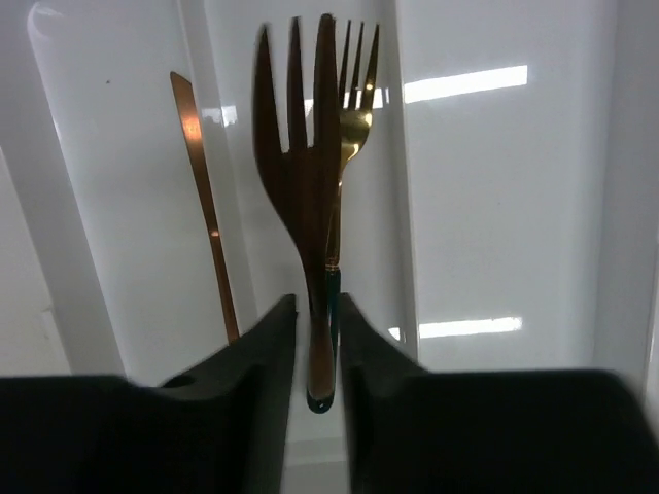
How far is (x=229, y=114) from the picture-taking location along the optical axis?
18.7cm

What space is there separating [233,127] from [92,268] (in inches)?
4.10

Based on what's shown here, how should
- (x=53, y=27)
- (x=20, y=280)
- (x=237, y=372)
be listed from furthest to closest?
(x=20, y=280), (x=53, y=27), (x=237, y=372)

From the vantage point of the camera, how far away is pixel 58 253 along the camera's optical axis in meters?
0.21

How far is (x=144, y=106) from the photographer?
0.19 metres

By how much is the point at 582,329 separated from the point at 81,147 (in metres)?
0.27

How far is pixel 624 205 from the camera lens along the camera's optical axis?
0.19 meters

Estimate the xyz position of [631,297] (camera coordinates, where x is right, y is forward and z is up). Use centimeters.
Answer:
(14.5, 19.5, -2.3)

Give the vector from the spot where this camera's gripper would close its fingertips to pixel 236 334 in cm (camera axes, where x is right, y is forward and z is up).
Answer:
(-4.5, 6.7, -2.6)

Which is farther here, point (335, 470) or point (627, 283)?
point (335, 470)

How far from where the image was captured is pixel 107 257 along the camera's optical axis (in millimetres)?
206

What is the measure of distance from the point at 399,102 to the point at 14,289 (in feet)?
0.72

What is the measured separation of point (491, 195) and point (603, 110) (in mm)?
63

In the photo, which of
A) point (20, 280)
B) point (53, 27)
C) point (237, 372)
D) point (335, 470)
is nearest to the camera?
point (237, 372)

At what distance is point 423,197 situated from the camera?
0.648ft

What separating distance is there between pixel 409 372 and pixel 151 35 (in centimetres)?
18.2

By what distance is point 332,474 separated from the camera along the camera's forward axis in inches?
9.53

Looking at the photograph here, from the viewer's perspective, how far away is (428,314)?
0.21 metres

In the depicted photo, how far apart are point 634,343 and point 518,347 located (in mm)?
52

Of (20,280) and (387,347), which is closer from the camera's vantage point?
(387,347)

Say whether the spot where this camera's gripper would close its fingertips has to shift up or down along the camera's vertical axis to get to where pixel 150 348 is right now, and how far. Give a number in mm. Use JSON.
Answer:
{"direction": "down", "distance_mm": 34}

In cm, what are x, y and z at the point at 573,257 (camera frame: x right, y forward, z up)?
(12.4, 20.7, -0.4)

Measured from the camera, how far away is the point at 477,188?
197 millimetres

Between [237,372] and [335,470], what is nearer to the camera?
[237,372]

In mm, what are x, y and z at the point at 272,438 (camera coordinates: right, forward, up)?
(-12, 82, -38)

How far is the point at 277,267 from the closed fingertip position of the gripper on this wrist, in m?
0.06

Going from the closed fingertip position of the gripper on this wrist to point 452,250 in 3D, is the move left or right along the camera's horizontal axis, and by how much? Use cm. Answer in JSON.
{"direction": "right", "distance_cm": 6.6}
